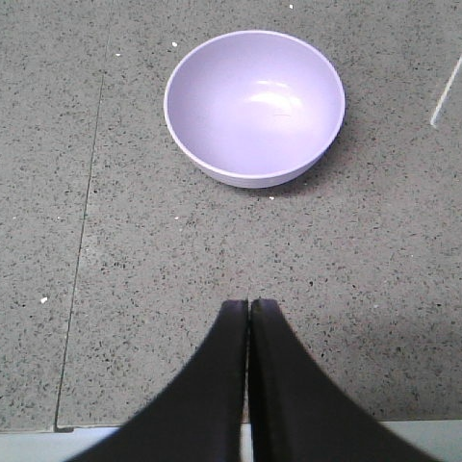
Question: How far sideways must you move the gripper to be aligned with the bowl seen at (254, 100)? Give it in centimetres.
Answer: right: 0.6 centimeters

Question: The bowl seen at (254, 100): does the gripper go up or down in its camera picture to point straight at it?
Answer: up

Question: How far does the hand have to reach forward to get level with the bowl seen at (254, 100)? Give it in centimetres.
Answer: about 30.6 centimeters

